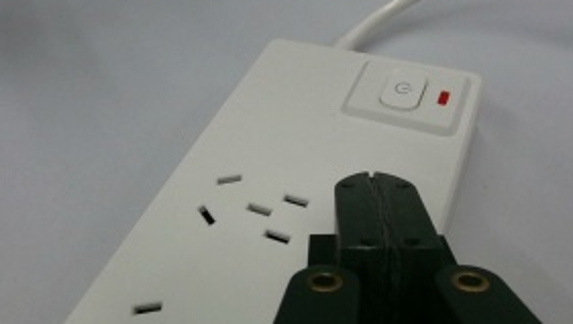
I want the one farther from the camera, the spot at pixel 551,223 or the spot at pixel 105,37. the spot at pixel 105,37
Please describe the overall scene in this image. A white power strip with several dark socket slots, a button and a small red indicator lies on a plain greyish surface, with a white cable leading away from its far end. A black gripper with its jaws together extends into view from the bottom of the image, over the strip.
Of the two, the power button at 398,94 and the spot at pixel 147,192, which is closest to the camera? the power button at 398,94
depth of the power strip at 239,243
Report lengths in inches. 4.9 inches
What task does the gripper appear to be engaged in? Possibly reaching to press a switch.
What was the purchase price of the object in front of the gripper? The price cannot be determined from the photo.
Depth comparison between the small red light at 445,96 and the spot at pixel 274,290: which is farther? the small red light at 445,96
